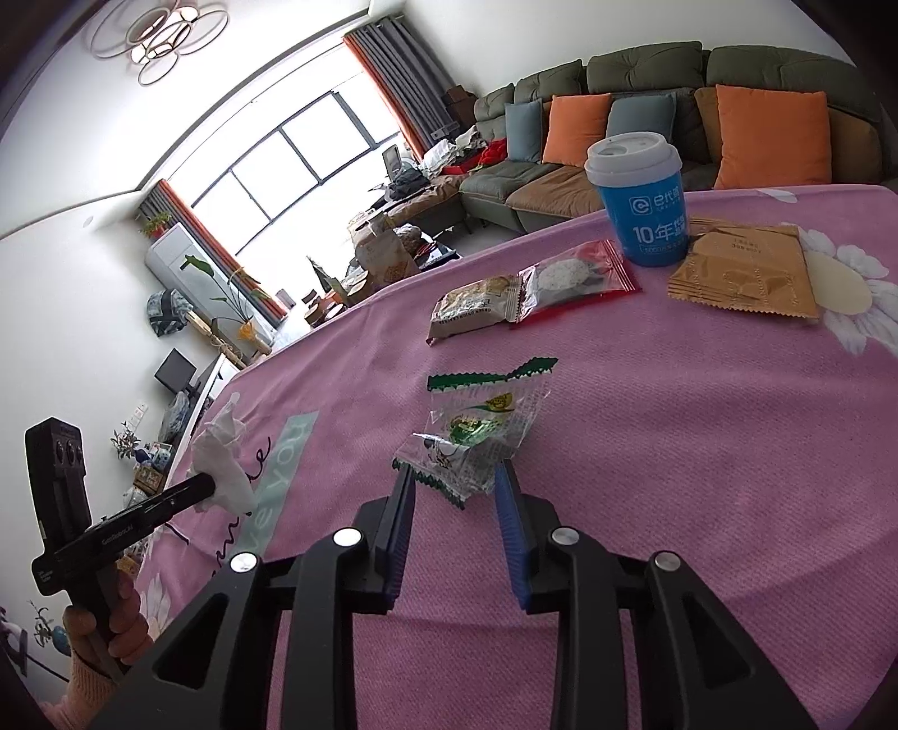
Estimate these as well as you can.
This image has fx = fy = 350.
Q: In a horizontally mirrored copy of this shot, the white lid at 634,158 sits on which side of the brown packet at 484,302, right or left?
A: left
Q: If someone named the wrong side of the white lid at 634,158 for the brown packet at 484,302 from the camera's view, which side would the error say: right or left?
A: right
